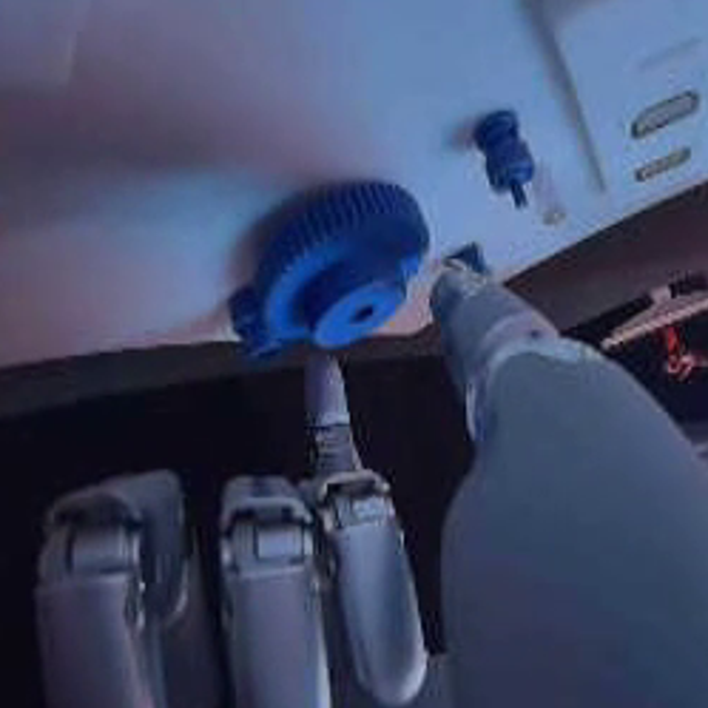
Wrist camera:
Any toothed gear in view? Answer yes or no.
Yes.

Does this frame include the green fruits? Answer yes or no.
No.

